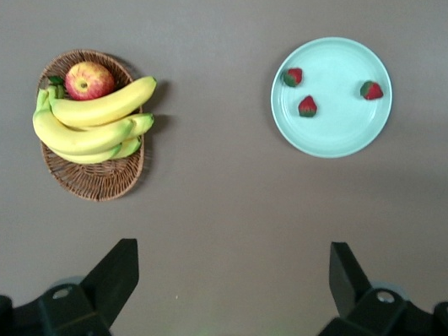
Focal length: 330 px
(1) A tally swapped the sizes of the two items. Which item, the pale mint-green plate at pixel column 337, row 65 or the red-yellow apple at pixel column 88, row 80, did it record as the small one?
Options: the red-yellow apple | the pale mint-green plate
Solution: the pale mint-green plate
(2) Claim one: the red-yellow apple at pixel column 88, row 80 is longer than the pale mint-green plate at pixel column 337, row 65. Claim two: the red-yellow apple at pixel column 88, row 80 is shorter than the pale mint-green plate at pixel column 337, row 65. Which one can be accepted, claim one or claim two?
Options: claim one | claim two
Solution: claim two
